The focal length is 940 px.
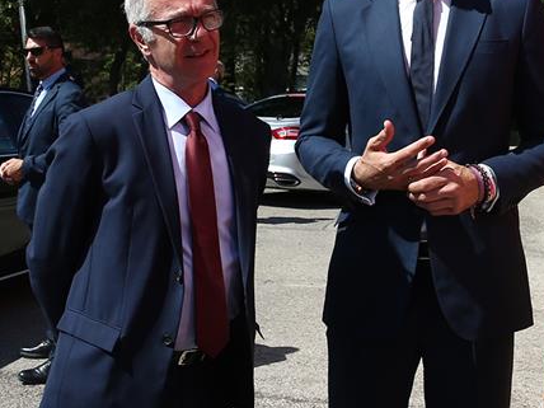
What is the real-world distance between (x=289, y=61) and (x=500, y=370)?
83.7ft

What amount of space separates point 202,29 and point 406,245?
0.85 m

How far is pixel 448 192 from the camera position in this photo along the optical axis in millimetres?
2509

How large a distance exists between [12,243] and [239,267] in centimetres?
467

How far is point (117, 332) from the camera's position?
2539mm

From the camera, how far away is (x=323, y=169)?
279cm

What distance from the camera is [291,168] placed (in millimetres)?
12728

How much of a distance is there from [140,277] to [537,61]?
51.3 inches

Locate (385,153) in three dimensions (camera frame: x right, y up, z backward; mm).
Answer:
(312, 141, -2568)

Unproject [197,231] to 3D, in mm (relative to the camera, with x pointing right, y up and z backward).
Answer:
(-205, -73, -2678)

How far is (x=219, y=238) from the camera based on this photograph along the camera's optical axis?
274cm

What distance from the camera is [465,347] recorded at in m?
2.66

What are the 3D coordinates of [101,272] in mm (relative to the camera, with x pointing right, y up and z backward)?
(-459, -180, -2617)

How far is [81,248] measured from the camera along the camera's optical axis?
2757mm

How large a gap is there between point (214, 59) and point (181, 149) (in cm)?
29

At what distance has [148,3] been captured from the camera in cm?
276

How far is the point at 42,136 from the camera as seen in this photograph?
229 inches
